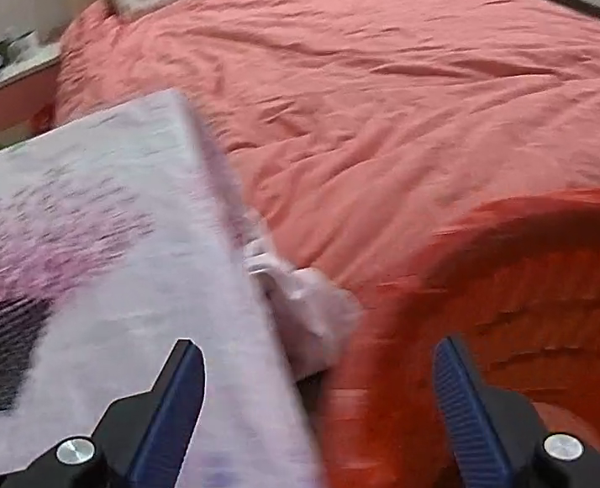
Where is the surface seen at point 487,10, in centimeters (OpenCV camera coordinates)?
(50.9, -63.4, 124.7)

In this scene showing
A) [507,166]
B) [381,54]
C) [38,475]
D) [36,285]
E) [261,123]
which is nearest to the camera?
[38,475]

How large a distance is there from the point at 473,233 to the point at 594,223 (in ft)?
0.26

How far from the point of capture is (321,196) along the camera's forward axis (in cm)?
72.4

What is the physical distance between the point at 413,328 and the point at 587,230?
0.407ft

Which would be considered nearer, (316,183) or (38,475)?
(38,475)

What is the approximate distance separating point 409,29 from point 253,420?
1.23m

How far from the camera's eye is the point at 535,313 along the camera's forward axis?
314 millimetres

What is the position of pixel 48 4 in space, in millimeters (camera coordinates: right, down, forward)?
(-1104, -1017, 1886)

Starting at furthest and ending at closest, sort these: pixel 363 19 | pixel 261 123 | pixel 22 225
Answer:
pixel 363 19, pixel 261 123, pixel 22 225

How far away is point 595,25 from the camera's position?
1100mm

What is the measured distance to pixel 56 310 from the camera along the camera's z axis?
10.61 inches

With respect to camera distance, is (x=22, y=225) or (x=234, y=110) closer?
(x=22, y=225)

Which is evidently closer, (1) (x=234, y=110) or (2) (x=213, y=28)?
(1) (x=234, y=110)

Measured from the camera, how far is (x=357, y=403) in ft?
0.67

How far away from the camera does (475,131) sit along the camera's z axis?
780 millimetres

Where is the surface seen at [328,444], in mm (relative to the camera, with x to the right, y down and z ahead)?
(10, 78, 191)

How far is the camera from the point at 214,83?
1125 millimetres

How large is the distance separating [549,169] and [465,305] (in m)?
0.49

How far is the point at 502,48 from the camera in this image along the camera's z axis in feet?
3.40

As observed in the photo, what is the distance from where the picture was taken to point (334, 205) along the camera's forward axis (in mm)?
701

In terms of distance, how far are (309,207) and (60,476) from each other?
646mm

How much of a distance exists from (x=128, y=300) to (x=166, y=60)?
121.0 centimetres
